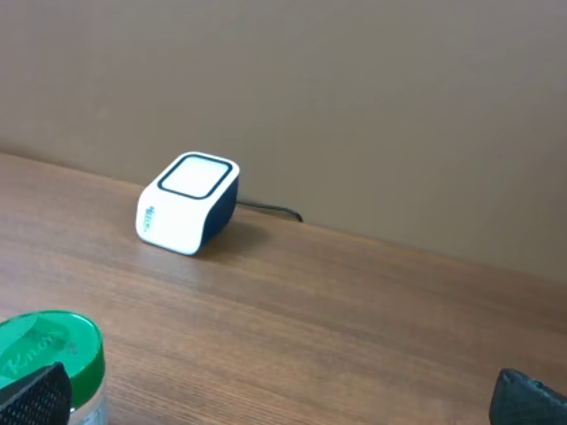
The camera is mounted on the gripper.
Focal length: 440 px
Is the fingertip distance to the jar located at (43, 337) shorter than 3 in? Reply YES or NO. NO
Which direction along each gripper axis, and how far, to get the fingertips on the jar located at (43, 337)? 5.3 in to the left, 3.5 in down and 4.9 in forward
